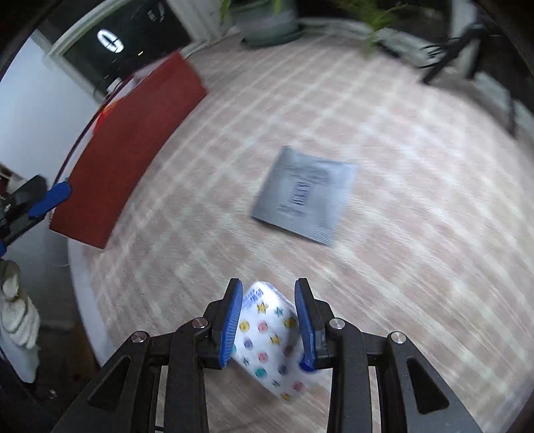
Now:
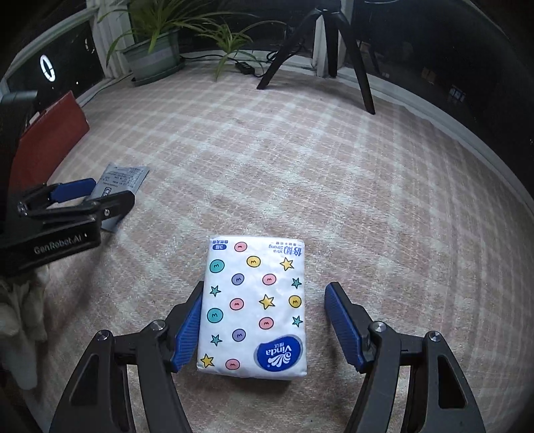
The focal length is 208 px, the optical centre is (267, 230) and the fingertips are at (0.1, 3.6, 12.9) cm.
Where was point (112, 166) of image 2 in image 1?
[294, 151]
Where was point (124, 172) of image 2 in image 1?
[324, 166]
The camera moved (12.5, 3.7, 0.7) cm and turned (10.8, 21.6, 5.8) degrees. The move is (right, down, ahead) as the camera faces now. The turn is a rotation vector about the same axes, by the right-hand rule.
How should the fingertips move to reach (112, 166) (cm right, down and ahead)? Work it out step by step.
In image 1: (294, 151)
Lens distortion: too large to triangulate
Estimated depth: about 17.3 cm
Right of the camera: about -17.0 cm
Down from the camera: about -7.1 cm
From the fingertips = (right, down, depth) - fingertips = (-17.0, -7.1, 17.3) - (0.1, 3.6, 12.9) = (-17.1, -10.7, 4.4) cm
Between the fingers? no
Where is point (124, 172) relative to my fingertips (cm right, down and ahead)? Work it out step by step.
In image 1: (324, 166)
Lens distortion: too large to triangulate
Estimated depth: about 16.9 cm
Right of the camera: about -14.5 cm
Down from the camera: about -6.0 cm
From the fingertips = (right, down, depth) - fingertips = (-14.5, -6.0, 16.9) - (0.1, 3.6, 12.9) = (-14.6, -9.6, 4.0) cm
Between the fingers? no
